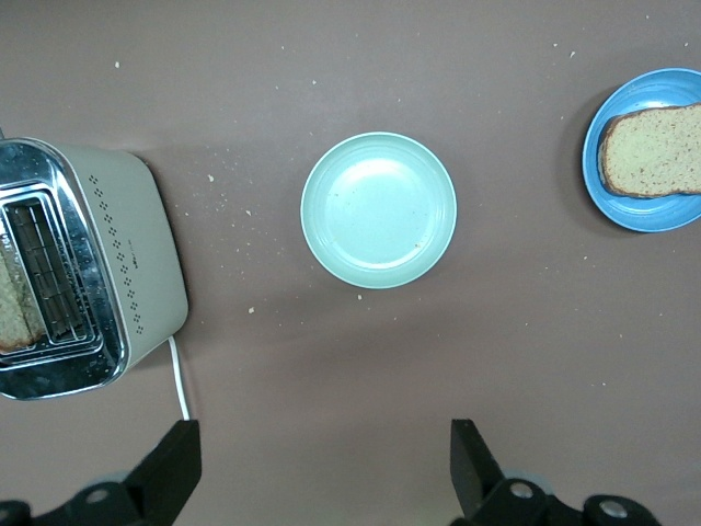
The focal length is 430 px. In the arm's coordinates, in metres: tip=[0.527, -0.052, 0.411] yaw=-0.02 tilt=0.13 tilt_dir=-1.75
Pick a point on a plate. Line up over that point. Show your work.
Plate: at (378, 197)
Where the gripper would land: (352, 246)
Offset right in the picture ≈ 0.035 m
Offset up in the picture ≈ 0.064 m
Picture right, in the arm's axes = (cos(yaw), sin(yaw)) = (cos(-0.02), sin(-0.02)) = (1.000, -0.020)
Picture up, in the arm's axes = (-sin(yaw), cos(yaw)) = (0.020, 1.000)
Move = offset right * picture right + offset up * picture up = 0.035 * (1.000, -0.020) + 0.064 * (0.020, 1.000) = (0.036, 0.063) m
Goal = tip + move = (0.527, -0.052) + (0.036, 0.063) = (0.563, 0.011) m
Length of the move = sqrt(0.036^2 + 0.063^2) = 0.073 m
Lined up to begin with (within 0.02 m)? 0.073 >= 0.02, so no
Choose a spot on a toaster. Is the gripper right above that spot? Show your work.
Toaster: at (93, 296)
Where the gripper would land: (352, 246)
Offset right in the picture ≈ -0.242 m
Offset up in the picture ≈ -0.013 m
Picture right, in the arm's axes = (cos(yaw), sin(yaw)) = (cos(-0.02), sin(-0.02)) = (1.000, -0.020)
Picture up, in the arm's axes = (-sin(yaw), cos(yaw)) = (0.020, 1.000)
Move = offset right * picture right + offset up * picture up = -0.242 * (1.000, -0.020) + (-0.013) * (0.020, 1.000) = (-0.242, -0.008) m
Goal = tip + move = (0.527, -0.052) + (-0.242, -0.008) = (0.285, -0.060) m
Length of the move = sqrt((-0.242)^2 + (-0.008)^2) = 0.242 m
Lined up (within 0.02 m)? 0.242 >= 0.02, so no
